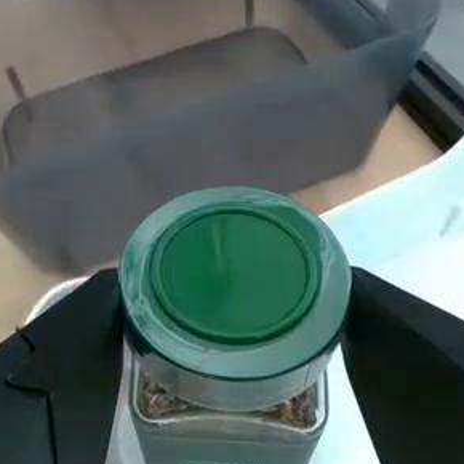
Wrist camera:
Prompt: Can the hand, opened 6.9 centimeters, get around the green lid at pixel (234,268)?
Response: Yes

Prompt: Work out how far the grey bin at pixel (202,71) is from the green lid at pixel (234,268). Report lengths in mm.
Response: My estimate is 220 millimeters.

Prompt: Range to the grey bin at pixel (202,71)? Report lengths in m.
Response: Roughly 0.30 meters.

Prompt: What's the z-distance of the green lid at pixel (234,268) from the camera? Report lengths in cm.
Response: Close to 10 centimeters.

